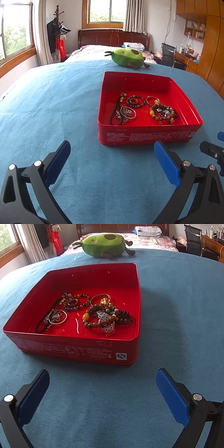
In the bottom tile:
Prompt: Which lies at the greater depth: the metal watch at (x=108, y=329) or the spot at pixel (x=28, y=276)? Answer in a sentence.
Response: The spot at pixel (x=28, y=276) is the farther one.

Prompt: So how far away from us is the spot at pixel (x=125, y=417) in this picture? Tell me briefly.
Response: 159 millimetres, roughly.

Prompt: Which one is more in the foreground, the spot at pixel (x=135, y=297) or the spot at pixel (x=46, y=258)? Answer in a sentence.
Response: Pretty sure it's the spot at pixel (x=135, y=297).

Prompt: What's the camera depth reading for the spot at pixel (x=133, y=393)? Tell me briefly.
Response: 180 millimetres.

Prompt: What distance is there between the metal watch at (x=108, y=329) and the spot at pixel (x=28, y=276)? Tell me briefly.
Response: About 558 millimetres.

